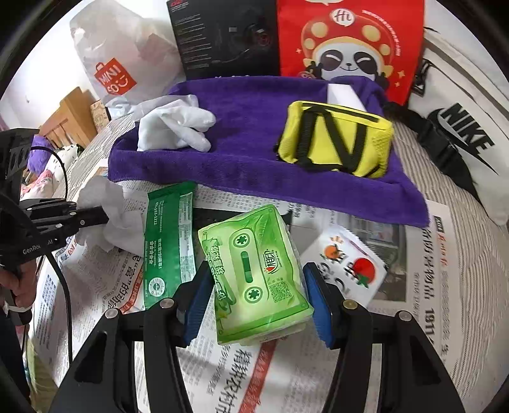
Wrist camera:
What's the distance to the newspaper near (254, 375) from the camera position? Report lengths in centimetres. About 10.1 cm.
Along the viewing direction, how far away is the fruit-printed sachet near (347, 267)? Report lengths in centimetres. About 13.2 cm.
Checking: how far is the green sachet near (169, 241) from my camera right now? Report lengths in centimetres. About 16.1 cm.
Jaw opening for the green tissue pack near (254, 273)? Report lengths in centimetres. About 4.8 cm.
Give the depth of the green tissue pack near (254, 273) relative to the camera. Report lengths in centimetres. About 10.0 cm.
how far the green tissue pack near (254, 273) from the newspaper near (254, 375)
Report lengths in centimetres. About 7.9 cm.
